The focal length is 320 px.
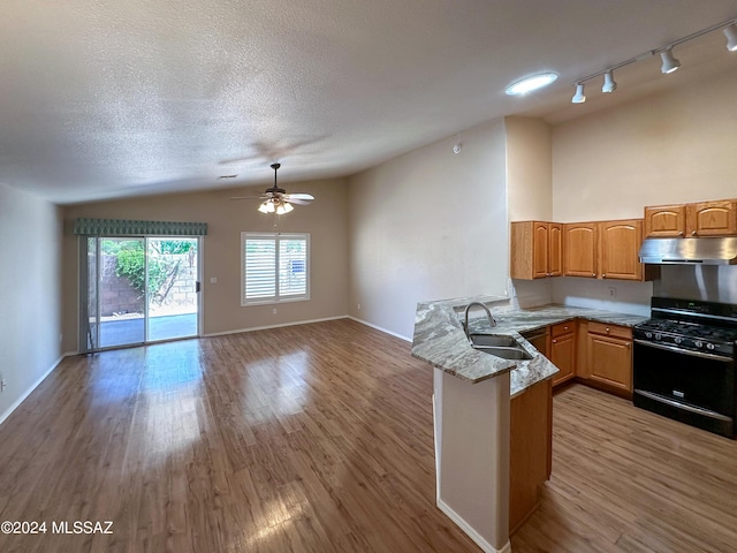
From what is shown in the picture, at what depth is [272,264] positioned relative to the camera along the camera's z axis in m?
7.35

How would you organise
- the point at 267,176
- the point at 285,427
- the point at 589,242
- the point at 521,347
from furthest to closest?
the point at 267,176
the point at 589,242
the point at 285,427
the point at 521,347

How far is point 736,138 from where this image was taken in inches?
124

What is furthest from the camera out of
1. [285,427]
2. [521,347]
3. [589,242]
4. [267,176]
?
[267,176]

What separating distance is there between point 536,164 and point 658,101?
1.34 metres

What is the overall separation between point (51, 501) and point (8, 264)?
8.99 feet

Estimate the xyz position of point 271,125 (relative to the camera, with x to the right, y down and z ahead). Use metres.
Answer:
(-0.88, -1.36, 2.84)

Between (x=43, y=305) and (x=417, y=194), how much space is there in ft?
19.5

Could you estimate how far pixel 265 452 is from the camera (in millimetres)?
2748

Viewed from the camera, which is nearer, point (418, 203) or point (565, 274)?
point (565, 274)

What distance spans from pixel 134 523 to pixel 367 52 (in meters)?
3.33

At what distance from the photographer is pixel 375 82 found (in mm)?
2412

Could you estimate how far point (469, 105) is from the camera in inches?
136

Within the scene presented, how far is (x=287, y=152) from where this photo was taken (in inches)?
157

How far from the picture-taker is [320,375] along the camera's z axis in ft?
14.7

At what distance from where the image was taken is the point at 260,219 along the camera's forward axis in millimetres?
7113

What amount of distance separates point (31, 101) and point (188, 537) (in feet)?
8.55

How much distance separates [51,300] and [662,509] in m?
7.34

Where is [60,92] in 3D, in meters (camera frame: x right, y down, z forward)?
(-1.60, -0.95, 1.63)

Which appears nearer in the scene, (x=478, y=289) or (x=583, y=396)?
(x=583, y=396)

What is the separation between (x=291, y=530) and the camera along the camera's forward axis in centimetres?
196

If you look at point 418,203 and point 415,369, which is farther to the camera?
point 418,203

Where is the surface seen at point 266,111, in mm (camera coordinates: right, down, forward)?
(-813, -1319, 2518)
